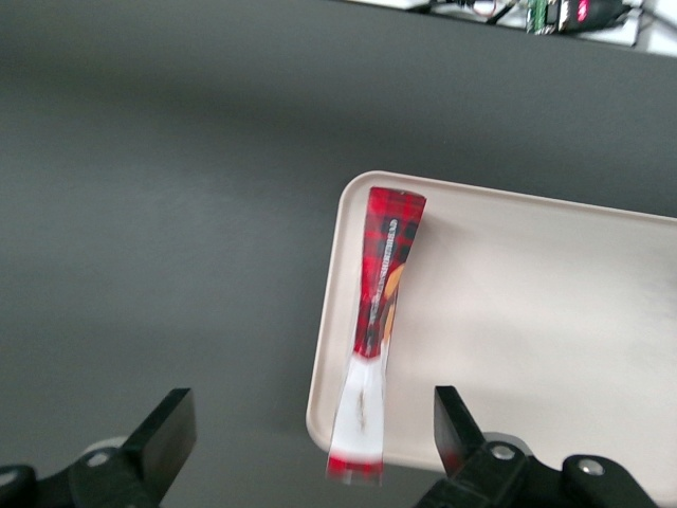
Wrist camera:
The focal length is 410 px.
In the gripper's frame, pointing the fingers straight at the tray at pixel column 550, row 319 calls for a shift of 8.3 inches to the right and 1.6 inches down.
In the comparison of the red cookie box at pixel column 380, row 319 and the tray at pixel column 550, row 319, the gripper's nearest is the red cookie box.
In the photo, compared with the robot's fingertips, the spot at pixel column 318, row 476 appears lower.
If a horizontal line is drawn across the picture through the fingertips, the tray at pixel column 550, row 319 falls above it.
